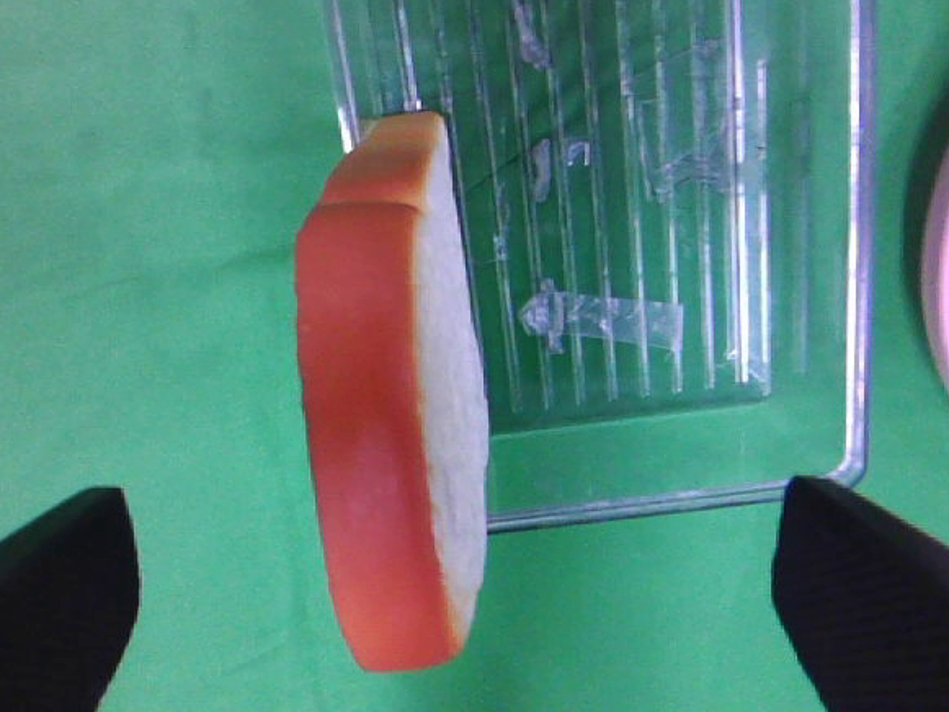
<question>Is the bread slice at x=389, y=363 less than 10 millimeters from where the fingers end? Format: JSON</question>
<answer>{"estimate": false}</answer>
